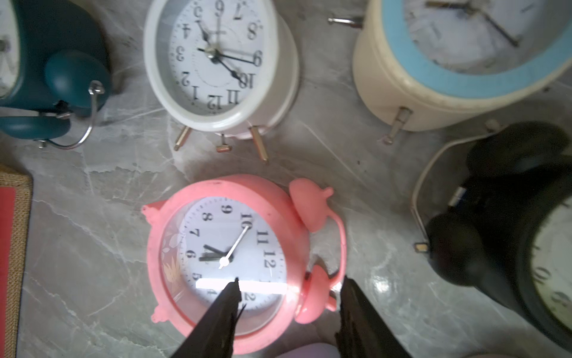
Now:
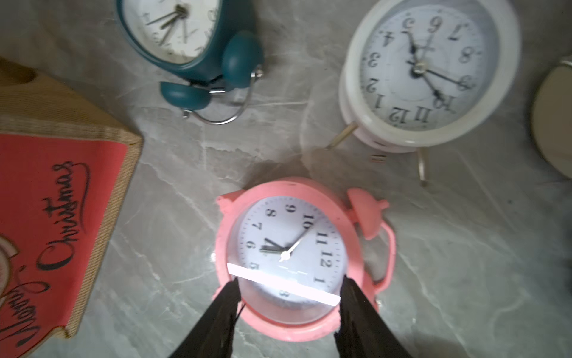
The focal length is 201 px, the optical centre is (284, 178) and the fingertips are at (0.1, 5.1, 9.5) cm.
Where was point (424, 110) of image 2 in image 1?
[233, 92]
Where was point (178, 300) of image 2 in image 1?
[97, 331]
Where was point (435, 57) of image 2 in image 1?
[228, 39]
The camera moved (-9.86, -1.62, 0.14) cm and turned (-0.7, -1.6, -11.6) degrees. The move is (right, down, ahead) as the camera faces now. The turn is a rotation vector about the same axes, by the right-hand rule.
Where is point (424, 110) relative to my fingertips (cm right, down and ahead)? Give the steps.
In image 1: (233, 92)
Lens distortion: small
Without the rotation = (233, 92) rotated by (0.7, 1.6, 11.6) degrees = (257, 82)
Shift in x = 257 − 424 = -167 px
Pixels from centre = 257 − 284 = -27 px
Depth = (focal length × move right − pixels from centre × move ahead) / shift = (201 × (-9.86) − (-27) × 0.14) / (-167) = (-1981.86 − (-3.78)) / (-167) = -1978.08 / (-167) = 11.8 cm
Right of the camera ≈ 8.2 cm
Down from the camera ≈ -3.7 cm
From the fingertips = (right, down, depth) − fingertips = (8.2, -3.7, 11.8) − (0.1, 5.1, 9.5) = (8.1, -8.8, 2.3) cm
If I closed now, would that point be between the fingertips? no
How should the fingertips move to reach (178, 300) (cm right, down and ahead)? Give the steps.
In image 1: (97, 331)
Lens distortion: small
Without the rotation = (97, 331) rotated by (0.7, 1.6, 11.6) degrees = (83, 285)
Shift in x = 83 − 178 = -95 px
Pixels from centre = 83 − 284 = -201 px
Depth = (focal length × move right − pixels from centre × move ahead) / shift = (201 × (-9.86) − (-201) × 0.14) / (-95) = (-1981.86 − (-28.14)) / (-95) = -1953.72 / (-95) = 20.6 cm
Right of the camera ≈ -11.0 cm
Down from the camera ≈ 11.7 cm
From the fingertips = (right, down, depth) − fingertips = (-11.0, 11.7, 20.6) − (0.1, 5.1, 9.5) = (-11.1, 6.6, 11.1) cm
If I closed now, would that point be between the fingertips? no
